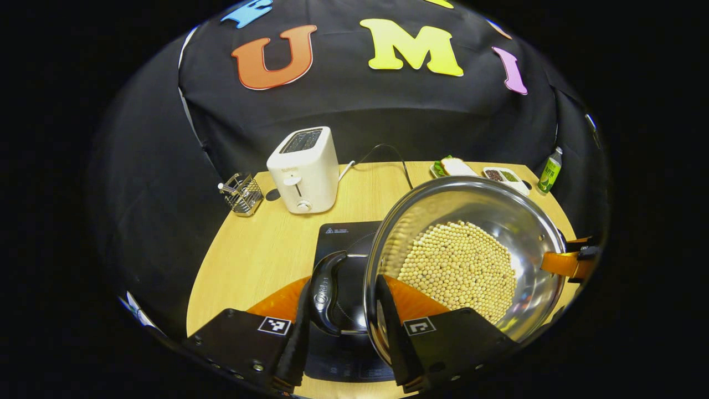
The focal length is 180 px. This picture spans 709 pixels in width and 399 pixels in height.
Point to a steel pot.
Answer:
(521, 233)

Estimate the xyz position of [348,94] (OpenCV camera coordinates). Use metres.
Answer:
(-0.015, -0.374, 0.448)

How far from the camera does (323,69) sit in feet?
1.252

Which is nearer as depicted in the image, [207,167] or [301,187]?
[301,187]

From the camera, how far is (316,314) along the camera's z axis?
0.096 m

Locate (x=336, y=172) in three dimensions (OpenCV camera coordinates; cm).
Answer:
(-4.5, -9.1, 47.0)

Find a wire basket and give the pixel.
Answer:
[240, 192]

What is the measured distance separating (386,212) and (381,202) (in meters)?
0.037

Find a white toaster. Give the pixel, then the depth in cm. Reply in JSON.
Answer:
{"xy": [305, 168], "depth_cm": 31.8}

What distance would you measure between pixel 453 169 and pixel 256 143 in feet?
2.154

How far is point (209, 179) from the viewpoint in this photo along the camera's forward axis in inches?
21.66

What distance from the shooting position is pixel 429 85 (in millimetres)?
412

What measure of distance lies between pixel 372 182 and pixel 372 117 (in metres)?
0.246

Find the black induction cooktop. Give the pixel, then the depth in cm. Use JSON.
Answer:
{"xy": [341, 235], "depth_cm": 30.1}

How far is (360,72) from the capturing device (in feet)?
1.299

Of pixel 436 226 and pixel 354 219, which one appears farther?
pixel 354 219

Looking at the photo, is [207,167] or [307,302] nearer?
[307,302]

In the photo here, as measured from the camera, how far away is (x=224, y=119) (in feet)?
1.478

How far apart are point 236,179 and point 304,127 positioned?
0.284m

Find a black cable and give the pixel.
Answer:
(405, 170)

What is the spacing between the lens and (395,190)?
0.446m

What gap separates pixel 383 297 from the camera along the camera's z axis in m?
0.099
